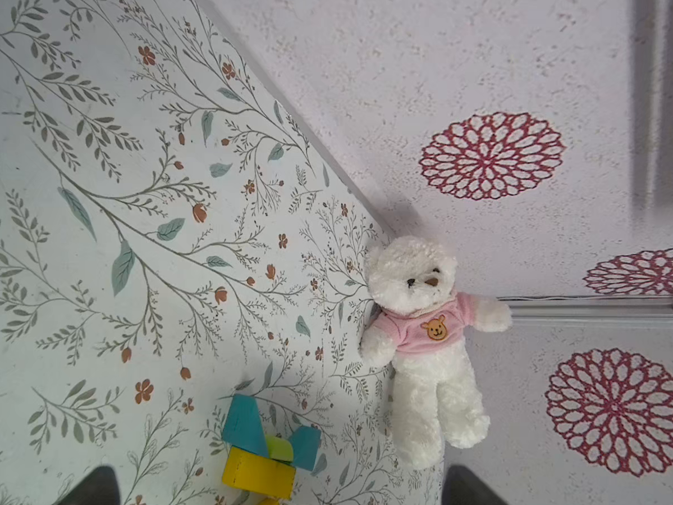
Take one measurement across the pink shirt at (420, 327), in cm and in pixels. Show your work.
Physical size ≈ 13.4 cm
Opposite edges: (389, 335), (474, 316)
Apparent size = √((474 - 389)² + (335 - 316)²) = 87 px
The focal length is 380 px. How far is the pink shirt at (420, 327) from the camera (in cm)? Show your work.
Depth = focal length · physical size / apparent size = 380 · 13.4 / 87 = 58.5 cm
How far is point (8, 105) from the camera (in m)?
0.245
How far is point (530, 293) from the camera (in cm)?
80.9
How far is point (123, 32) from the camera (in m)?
0.307
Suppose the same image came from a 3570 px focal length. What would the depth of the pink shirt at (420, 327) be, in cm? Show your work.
Depth = focal length · physical size / apparent size = 3570 · 13.4 / 87 = 549.9 cm
